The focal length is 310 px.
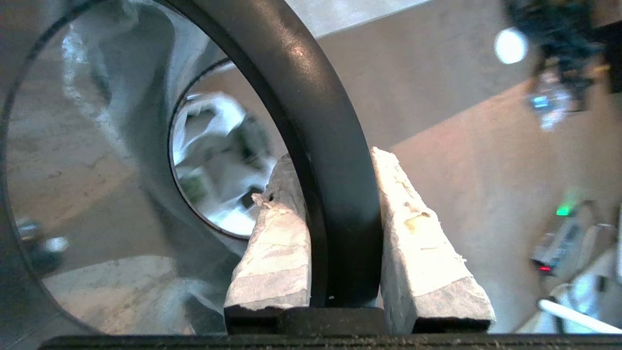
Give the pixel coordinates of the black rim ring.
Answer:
(311, 131)

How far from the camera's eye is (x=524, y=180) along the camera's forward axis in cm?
108.1

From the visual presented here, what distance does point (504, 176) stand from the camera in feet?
3.46

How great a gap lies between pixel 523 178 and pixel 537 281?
15.36 inches

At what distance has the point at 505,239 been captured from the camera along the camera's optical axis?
41.70 inches

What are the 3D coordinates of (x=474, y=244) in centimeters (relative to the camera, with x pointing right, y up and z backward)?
(53.3, -22.3, -102.0)

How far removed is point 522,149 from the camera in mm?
1075

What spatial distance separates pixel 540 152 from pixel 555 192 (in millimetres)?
178

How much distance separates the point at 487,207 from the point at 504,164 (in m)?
0.16

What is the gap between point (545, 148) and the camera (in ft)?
3.66

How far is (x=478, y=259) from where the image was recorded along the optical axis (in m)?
1.02

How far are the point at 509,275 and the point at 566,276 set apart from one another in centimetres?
33.8

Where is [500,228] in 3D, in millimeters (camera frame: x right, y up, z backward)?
(638, -174, -1051)

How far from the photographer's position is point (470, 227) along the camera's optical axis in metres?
1.02

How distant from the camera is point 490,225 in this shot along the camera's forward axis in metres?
1.04
